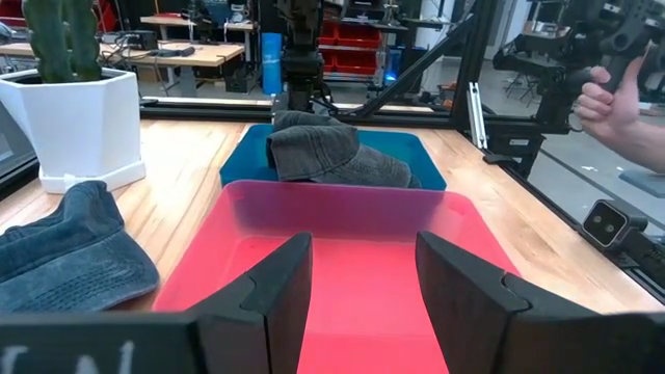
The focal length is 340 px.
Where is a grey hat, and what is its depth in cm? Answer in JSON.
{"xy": [319, 154], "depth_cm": 35.5}
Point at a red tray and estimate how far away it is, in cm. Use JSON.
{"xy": [370, 337], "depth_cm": 27.2}
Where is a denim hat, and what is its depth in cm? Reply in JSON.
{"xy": [77, 268], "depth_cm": 27.0}
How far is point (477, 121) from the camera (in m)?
0.72
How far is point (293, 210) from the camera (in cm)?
36.7
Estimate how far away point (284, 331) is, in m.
0.07
